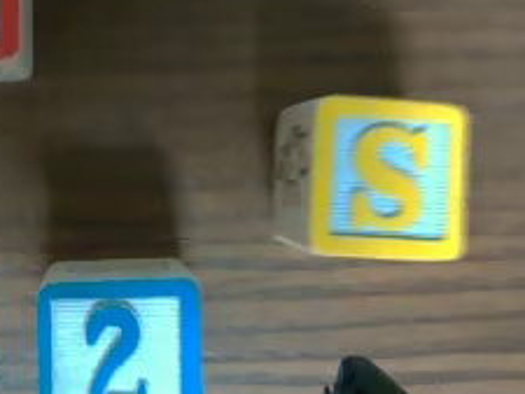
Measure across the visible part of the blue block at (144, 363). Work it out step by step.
Real span ≈ 2.9 cm
Edge pixels: (41, 365), (202, 362)
Span in the image = √((202 − 41)² + (365 − 362)²) = 161 px
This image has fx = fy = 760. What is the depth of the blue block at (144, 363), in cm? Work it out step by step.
Depth = focal length × real span / span in the image = 760 × 2.9 / 161 = 13.7 cm
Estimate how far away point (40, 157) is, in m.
0.17
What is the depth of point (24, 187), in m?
0.17
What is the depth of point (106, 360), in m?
0.14
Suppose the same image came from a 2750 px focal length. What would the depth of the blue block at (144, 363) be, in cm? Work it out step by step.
Depth = focal length × real span / span in the image = 2750 × 2.9 / 161 = 49.5 cm
